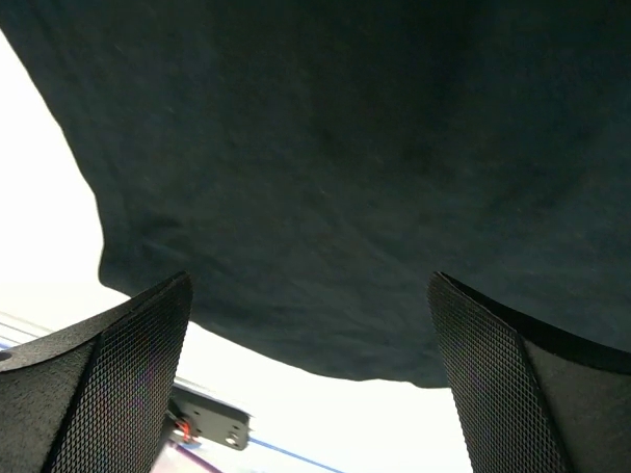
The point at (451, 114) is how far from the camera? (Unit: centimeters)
Somewhere near 15.4 cm.
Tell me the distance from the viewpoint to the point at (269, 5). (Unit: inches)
Close to 5.8 in.
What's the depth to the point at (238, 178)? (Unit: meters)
I'd say 0.203 m.
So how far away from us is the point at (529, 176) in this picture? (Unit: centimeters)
Roughly 16.0 cm.
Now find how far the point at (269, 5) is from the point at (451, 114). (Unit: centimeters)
Roughly 7.9 cm.
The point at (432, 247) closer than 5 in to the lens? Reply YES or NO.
NO.
